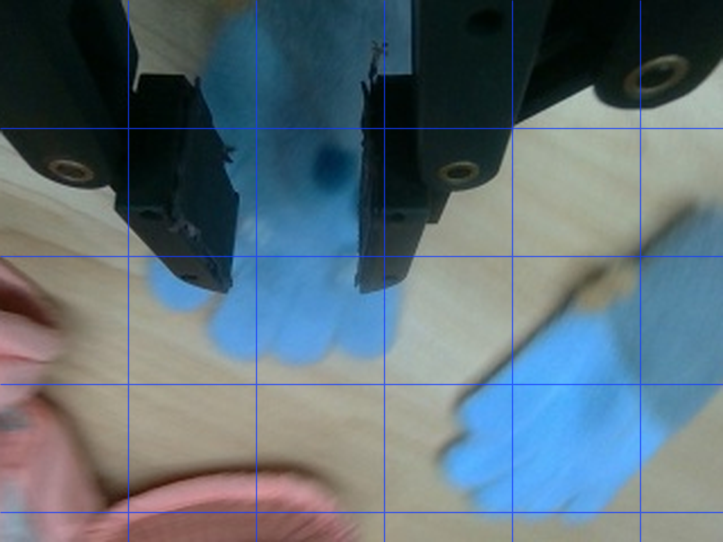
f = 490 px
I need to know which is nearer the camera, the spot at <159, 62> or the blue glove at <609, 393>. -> the spot at <159, 62>
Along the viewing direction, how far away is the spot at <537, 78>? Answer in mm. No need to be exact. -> 64 mm
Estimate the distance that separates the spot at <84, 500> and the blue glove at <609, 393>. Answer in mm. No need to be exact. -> 182 mm
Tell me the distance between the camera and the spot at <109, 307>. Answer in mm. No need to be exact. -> 153 mm
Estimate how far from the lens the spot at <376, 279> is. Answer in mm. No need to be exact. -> 97 mm
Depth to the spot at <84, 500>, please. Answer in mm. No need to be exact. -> 165 mm
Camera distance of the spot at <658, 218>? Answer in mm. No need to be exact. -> 153 mm
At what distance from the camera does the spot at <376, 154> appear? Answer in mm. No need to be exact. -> 73 mm
